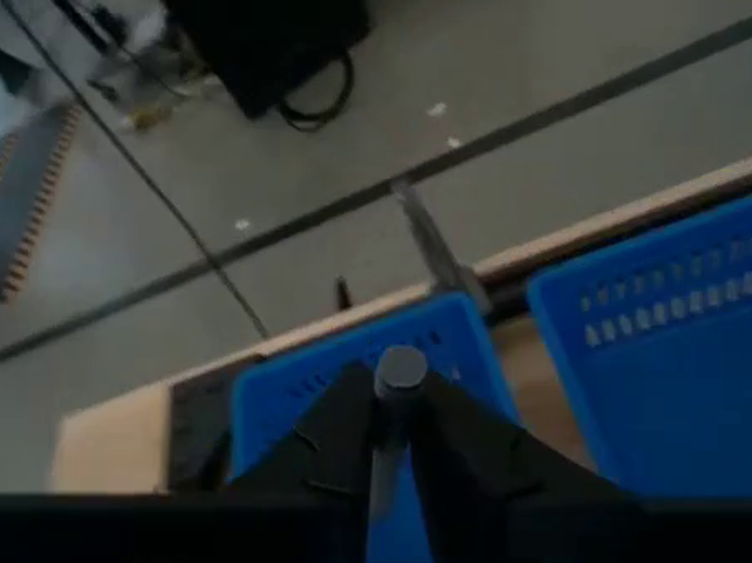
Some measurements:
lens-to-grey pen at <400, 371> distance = 9.0 centimetres
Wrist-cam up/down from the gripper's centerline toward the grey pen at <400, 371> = Up
